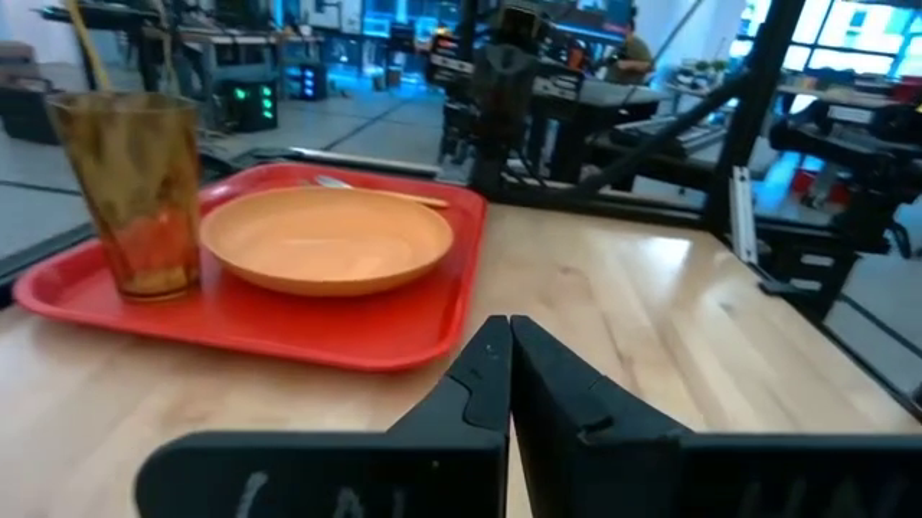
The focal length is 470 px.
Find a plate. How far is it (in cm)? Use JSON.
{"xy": [319, 242], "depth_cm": 51.3}
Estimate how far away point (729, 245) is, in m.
0.67
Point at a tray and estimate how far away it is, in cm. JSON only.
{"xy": [392, 330], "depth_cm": 38.5}
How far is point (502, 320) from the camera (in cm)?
10.6
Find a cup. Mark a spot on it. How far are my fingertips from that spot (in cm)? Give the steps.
Where the fingertips would meet: pixel (508, 344), depth ≈ 11.0 cm
Cup: pixel (126, 130), depth ≈ 31.4 cm
Forward = object depth - fingertip depth = 31.4 - 11.0 = 20.4 cm
Right of the fingertips ≈ -24.1 cm
Down from the fingertips ≈ -11.0 cm
Distance = sqrt(forward^2 + right^2 + down^2) = sqrt(20.4^2 + (-24.1)^2 + (-11.0)^2) = 33.4 cm
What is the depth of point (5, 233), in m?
2.16
